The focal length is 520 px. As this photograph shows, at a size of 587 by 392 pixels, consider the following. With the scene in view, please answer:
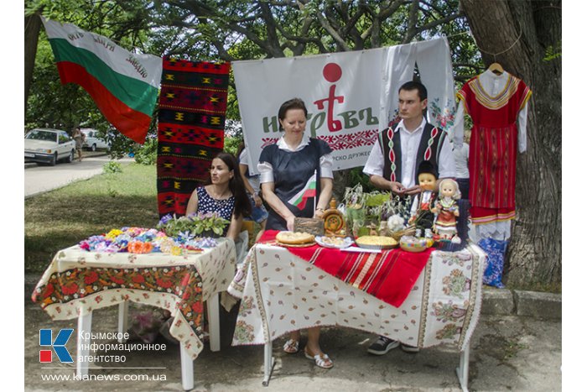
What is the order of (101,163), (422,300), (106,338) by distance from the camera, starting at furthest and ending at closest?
(101,163), (106,338), (422,300)

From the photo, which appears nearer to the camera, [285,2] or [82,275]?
[82,275]

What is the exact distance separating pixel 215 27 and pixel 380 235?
10.5ft

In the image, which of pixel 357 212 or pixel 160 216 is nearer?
pixel 357 212

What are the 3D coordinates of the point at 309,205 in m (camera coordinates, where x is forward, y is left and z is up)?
(3.51, -0.11, -0.06)

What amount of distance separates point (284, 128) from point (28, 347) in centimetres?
237

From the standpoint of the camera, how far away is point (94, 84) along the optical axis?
455cm

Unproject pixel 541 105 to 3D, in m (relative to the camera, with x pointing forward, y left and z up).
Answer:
(4.42, -2.12, 0.77)

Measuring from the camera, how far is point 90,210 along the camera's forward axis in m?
9.09

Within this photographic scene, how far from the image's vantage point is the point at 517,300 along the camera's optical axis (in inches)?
169

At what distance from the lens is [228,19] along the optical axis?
5.32m

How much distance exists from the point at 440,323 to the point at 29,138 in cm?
1857

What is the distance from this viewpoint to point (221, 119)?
4.80 metres

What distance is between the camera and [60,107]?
614cm

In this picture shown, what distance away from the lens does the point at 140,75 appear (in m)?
4.63

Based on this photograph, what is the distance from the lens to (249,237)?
415 centimetres

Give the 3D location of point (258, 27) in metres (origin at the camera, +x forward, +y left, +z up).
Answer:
(6.93, 0.47, 2.26)

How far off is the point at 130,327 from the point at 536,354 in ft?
9.73

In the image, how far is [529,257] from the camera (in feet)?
14.8

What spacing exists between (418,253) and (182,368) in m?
1.56

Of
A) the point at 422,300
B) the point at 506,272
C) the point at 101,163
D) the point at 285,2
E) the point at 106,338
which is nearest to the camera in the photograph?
the point at 422,300

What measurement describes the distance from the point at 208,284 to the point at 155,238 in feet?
1.52

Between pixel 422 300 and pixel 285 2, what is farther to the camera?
pixel 285 2
